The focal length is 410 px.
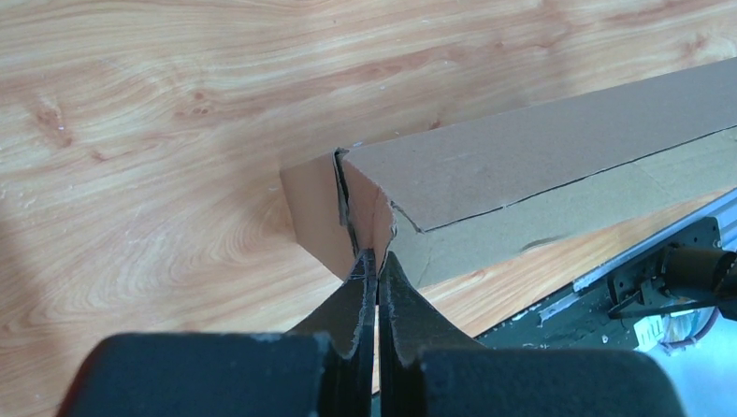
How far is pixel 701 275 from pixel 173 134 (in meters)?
0.54

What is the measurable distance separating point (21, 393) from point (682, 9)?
2.442ft

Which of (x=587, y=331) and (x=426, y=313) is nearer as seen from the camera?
(x=426, y=313)

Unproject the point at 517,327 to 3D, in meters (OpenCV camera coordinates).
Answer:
(0.154, 0.123, 0.409)

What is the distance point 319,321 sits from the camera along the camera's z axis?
8.4 cm

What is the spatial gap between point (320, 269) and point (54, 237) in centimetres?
18.2

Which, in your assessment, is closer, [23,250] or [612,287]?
[23,250]

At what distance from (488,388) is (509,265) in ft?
1.31

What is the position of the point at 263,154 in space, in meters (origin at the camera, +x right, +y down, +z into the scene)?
(-0.081, -0.041, 0.315)

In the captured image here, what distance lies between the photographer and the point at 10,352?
265 millimetres

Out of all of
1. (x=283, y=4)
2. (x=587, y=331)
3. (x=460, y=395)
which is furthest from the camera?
(x=587, y=331)

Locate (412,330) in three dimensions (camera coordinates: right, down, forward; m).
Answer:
(0.009, 0.024, 0.078)

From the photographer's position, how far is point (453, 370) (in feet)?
0.10

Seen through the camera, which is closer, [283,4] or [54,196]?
[54,196]

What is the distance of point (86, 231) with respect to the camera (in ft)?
0.91

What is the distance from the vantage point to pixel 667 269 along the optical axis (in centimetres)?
45.9

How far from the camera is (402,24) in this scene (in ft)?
1.15

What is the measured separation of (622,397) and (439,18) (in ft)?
1.26

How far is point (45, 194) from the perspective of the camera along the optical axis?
0.27 m

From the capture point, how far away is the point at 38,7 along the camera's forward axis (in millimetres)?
262

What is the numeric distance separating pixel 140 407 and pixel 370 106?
330mm

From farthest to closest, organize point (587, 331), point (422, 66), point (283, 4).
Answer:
point (587, 331) → point (422, 66) → point (283, 4)

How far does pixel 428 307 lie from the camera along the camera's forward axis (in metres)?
0.09
